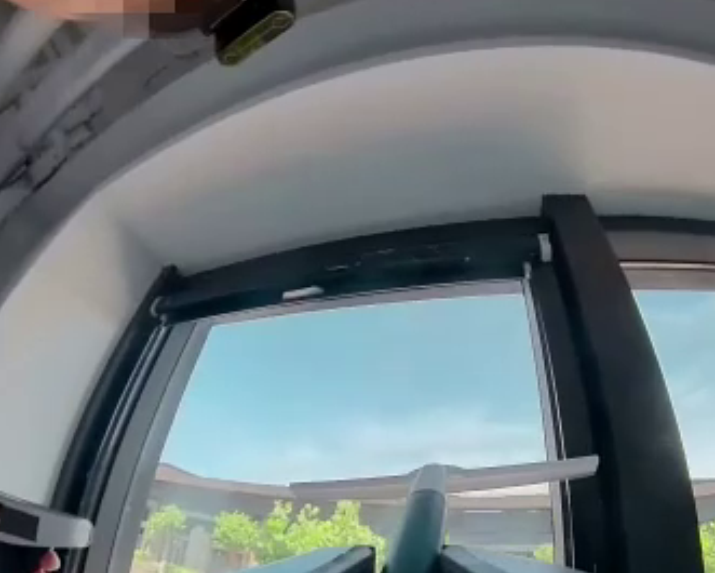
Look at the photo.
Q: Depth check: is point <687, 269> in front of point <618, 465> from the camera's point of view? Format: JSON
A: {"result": false}
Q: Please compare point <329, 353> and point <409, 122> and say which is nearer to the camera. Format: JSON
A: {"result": "point <409, 122>"}
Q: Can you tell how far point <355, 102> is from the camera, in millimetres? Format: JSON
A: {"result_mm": 520}
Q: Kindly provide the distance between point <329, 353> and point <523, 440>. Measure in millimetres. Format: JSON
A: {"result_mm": 391}
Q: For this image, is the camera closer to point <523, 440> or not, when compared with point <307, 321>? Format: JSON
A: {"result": true}
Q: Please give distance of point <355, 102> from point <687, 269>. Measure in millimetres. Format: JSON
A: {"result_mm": 684}
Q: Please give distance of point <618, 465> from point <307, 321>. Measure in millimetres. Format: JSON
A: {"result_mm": 621}
